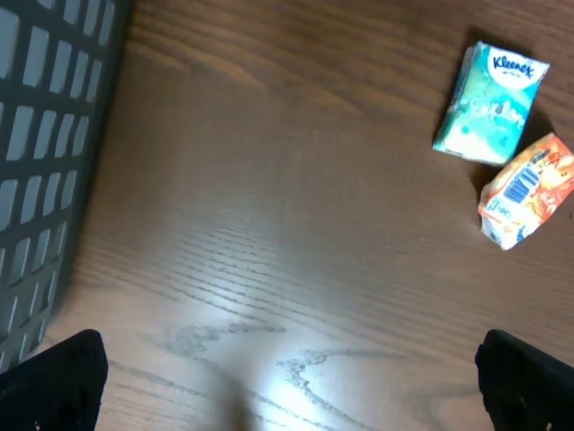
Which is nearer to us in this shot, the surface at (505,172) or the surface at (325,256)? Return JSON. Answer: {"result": "surface at (505,172)"}
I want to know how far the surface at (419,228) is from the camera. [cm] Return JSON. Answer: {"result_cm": 30.4}
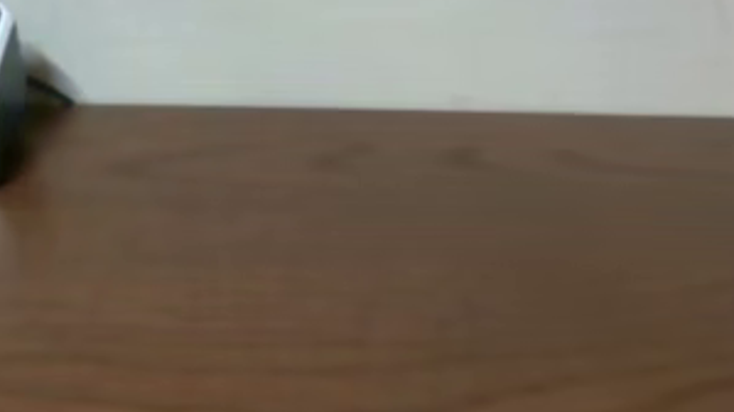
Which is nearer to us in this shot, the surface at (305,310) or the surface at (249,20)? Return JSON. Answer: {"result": "surface at (305,310)"}
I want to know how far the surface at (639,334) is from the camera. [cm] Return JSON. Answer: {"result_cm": 39.0}
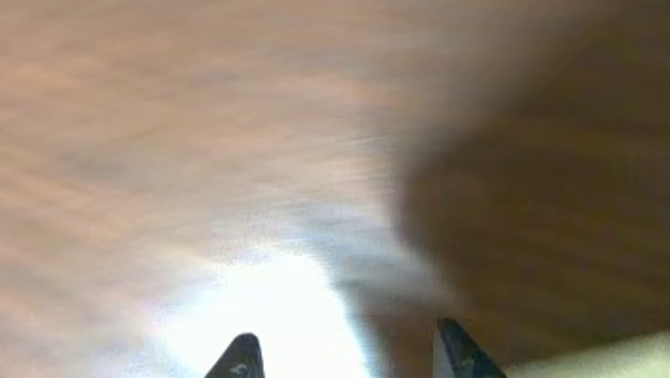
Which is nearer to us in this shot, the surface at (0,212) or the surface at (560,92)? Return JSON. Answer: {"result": "surface at (560,92)"}
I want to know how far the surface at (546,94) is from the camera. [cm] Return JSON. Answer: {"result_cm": 11.9}
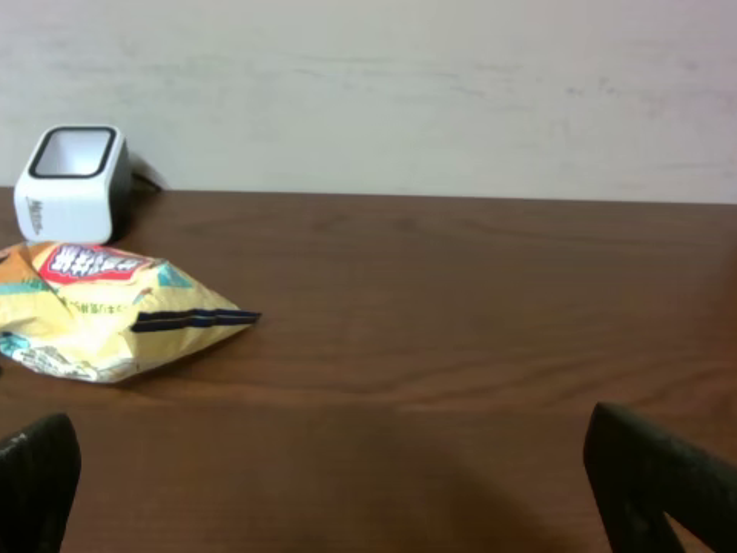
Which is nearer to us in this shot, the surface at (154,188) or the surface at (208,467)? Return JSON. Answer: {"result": "surface at (208,467)"}
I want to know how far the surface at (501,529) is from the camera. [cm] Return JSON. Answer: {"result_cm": 26.1}
